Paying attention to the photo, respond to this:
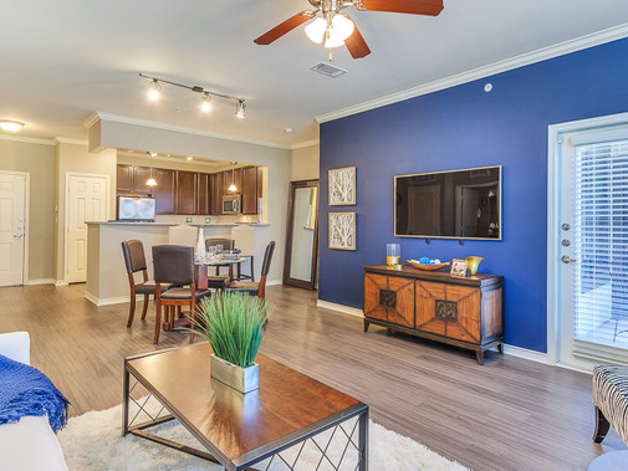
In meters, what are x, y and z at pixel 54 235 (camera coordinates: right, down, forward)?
(-4.88, 0.00, 7.58)

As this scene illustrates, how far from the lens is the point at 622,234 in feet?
9.70

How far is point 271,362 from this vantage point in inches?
81.7

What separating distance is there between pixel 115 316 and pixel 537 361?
462cm

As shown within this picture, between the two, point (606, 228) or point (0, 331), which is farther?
point (0, 331)

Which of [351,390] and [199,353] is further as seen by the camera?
[351,390]

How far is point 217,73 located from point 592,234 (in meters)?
3.74

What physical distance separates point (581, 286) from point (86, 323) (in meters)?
4.97

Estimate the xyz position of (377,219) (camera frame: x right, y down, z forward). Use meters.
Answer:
(0.78, -0.20, 4.85)

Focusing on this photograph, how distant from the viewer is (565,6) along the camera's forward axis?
267cm

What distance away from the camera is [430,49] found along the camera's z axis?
3.37 metres

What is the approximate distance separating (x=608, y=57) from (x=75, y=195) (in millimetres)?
7844

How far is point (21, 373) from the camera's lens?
68.3 inches

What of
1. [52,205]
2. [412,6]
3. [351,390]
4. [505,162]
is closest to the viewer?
[412,6]

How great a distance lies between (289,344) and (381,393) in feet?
4.27

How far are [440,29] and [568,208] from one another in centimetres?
180

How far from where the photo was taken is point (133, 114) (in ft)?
18.1

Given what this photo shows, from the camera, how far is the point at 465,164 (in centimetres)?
393

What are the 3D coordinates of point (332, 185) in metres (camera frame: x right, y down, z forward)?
(0.26, -0.69, 5.46)

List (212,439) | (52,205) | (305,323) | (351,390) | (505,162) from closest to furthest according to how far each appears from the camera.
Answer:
1. (212,439)
2. (351,390)
3. (505,162)
4. (305,323)
5. (52,205)

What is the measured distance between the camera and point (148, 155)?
330 inches

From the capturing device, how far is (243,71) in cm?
399
